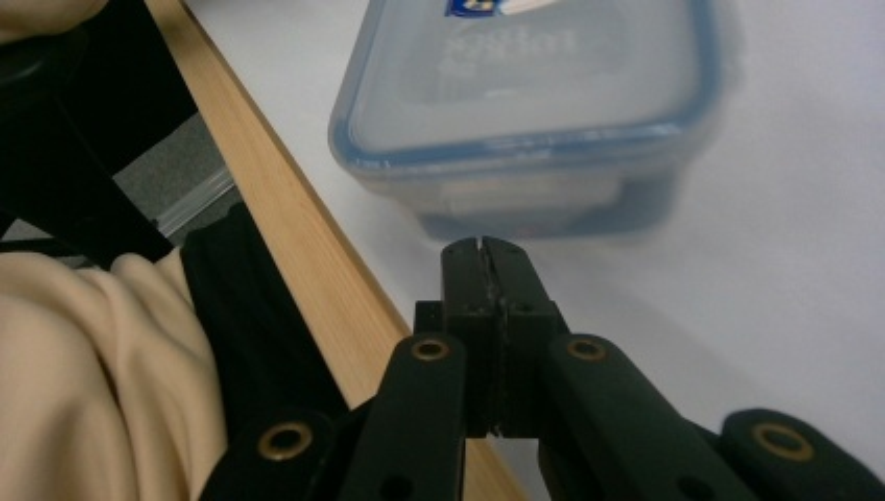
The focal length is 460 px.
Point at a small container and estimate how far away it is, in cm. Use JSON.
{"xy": [524, 111], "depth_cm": 10.0}
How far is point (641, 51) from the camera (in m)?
0.097
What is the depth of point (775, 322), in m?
0.112
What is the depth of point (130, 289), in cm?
30.0
